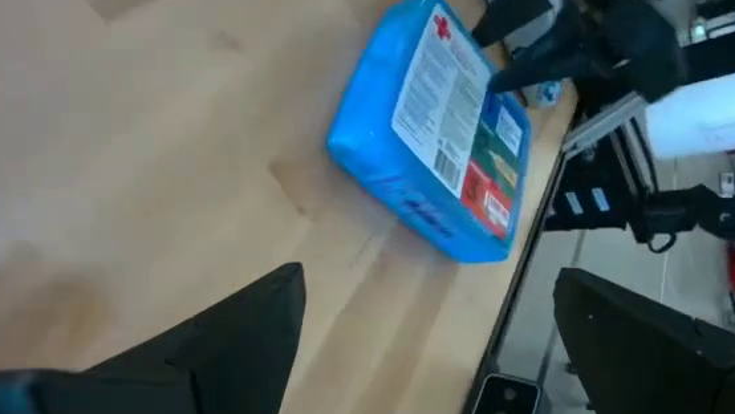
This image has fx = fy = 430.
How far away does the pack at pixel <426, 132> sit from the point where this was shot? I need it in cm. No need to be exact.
26
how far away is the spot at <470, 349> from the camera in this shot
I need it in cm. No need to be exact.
33
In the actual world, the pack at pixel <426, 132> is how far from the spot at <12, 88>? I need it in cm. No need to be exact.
19
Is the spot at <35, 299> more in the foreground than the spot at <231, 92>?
Yep
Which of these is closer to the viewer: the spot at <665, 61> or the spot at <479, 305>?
spot at <665, 61>
